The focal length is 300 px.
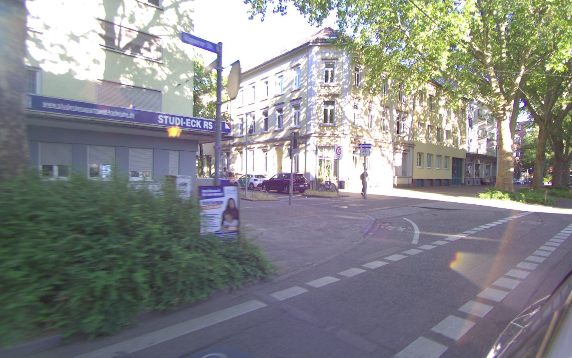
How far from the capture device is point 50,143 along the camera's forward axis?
12.9 m

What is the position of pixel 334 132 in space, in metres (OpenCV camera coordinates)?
(4.55, -3.59, 25.93)

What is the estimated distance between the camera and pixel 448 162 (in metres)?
40.7

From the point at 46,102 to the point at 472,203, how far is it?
20499 millimetres

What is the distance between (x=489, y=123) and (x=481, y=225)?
163 ft

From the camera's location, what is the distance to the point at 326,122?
86.4 ft

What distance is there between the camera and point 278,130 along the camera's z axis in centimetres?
2977

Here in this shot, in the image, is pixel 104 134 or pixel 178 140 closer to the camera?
pixel 104 134

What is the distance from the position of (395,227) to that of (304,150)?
1830 cm

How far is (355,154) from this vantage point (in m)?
27.3

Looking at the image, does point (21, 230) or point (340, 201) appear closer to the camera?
point (21, 230)

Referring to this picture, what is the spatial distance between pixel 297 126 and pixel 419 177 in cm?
1667

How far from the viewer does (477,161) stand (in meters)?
46.7

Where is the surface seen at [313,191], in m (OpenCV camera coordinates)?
(2.28, 1.09, 21.35)

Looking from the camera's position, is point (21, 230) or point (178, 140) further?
point (178, 140)

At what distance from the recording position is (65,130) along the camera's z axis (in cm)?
1305

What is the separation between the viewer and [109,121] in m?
13.0

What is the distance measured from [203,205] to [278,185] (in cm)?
1890

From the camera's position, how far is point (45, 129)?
1262 cm

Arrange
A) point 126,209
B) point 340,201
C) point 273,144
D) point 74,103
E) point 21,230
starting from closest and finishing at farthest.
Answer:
point 21,230, point 126,209, point 74,103, point 340,201, point 273,144

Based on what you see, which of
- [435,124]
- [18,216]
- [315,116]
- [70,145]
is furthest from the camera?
[435,124]

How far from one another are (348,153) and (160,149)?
52.8ft

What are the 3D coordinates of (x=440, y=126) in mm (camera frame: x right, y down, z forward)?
(20566, -6109, 38527)
